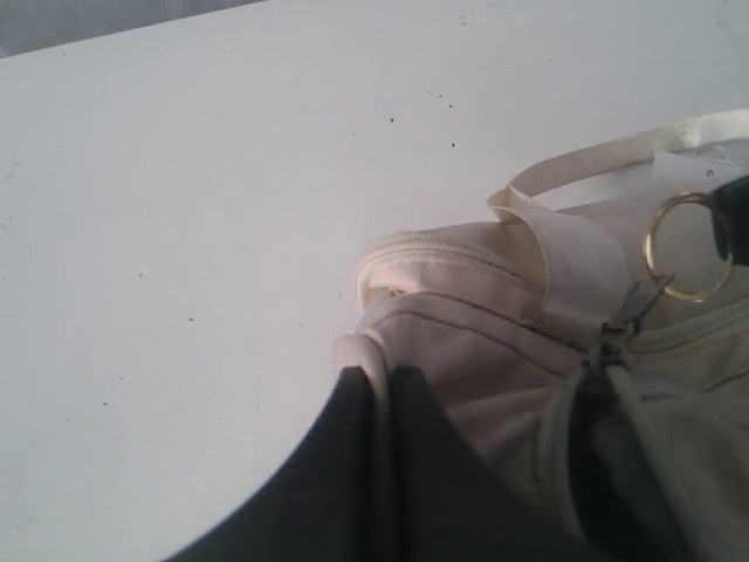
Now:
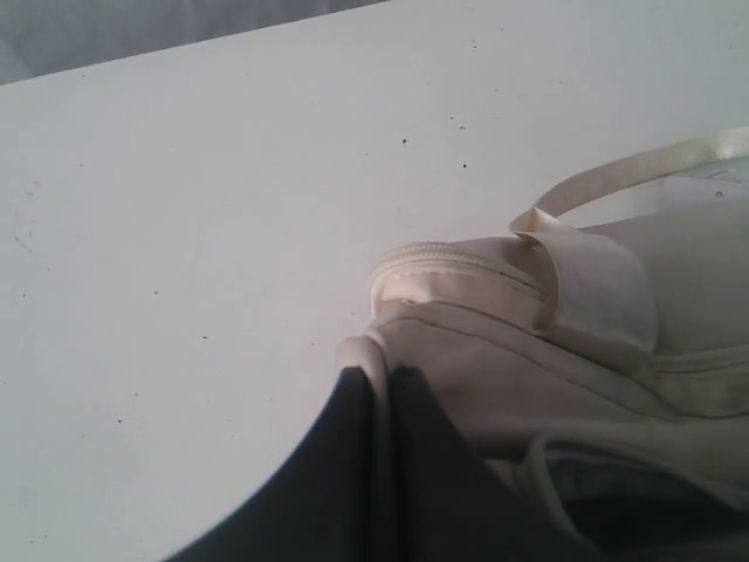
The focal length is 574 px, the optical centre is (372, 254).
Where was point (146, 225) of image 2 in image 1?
[130, 207]
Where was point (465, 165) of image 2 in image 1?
[452, 146]
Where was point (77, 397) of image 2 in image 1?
[61, 380]
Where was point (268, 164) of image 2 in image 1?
[253, 145]
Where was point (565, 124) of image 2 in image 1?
[554, 104]
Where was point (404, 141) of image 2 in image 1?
[391, 120]
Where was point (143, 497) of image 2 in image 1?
[128, 479]
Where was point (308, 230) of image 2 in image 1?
[294, 211]
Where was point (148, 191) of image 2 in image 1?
[130, 172]
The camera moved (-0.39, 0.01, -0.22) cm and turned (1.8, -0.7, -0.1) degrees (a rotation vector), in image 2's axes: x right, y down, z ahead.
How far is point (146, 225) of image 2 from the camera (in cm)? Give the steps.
Same point in image 1: (130, 207)
Lens distortion: small
With the camera's turn undone = (130, 207) rotated by (-1.8, 0.7, 0.1) degrees = (139, 225)
Disparity in x = 139 - 146 = -7 px, too small to triangulate
Estimated depth ≈ 38.8 cm
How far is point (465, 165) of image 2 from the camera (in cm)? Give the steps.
Same point in image 1: (452, 146)
Lens distortion: small
With the camera's turn undone = (452, 146) rotated by (-1.8, 0.7, 0.1) degrees = (459, 165)
Disparity in x = 459 - 465 = -6 px, too small to triangulate
Estimated depth ≈ 39.8 cm
